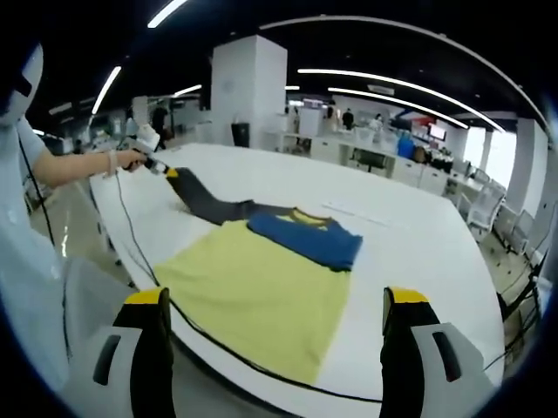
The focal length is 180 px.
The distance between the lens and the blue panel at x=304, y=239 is forty-six centimetres.
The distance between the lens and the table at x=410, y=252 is forty-one centimetres.
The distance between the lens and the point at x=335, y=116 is four hundred six centimetres.
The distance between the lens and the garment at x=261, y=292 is thirty-two centimetres.
